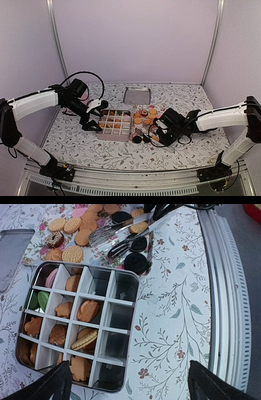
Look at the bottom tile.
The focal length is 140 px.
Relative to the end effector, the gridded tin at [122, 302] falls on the left.
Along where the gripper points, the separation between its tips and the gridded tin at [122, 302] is 11.8 cm.
